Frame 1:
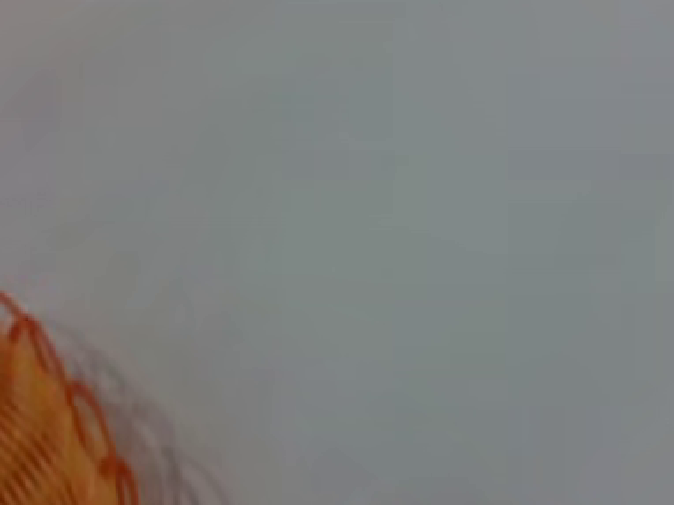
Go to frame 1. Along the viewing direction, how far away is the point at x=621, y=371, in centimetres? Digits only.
33.4
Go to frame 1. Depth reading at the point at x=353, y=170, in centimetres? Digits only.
41.1
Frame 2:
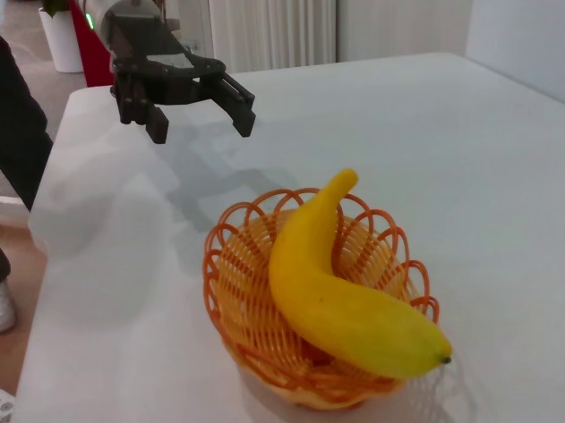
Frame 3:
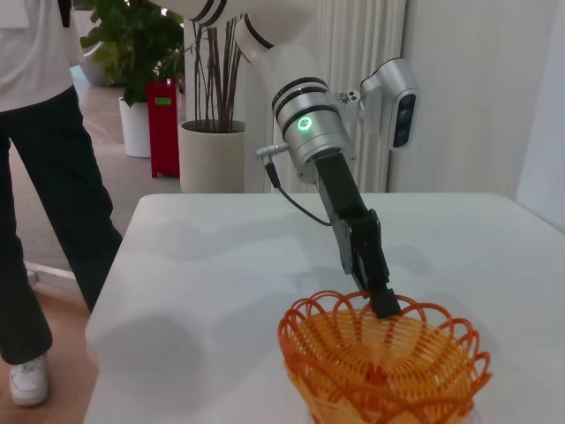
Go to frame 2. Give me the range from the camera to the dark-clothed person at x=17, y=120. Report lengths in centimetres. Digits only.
123.9
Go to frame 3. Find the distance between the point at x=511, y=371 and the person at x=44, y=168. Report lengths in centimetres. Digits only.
112.6
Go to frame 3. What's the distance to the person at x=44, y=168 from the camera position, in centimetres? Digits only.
125.0
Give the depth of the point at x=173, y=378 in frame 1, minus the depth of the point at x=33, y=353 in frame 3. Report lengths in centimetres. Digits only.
-109.0
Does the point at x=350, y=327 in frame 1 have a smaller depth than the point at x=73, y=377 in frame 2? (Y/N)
N
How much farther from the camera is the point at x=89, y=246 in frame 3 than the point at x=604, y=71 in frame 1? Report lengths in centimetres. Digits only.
93.4
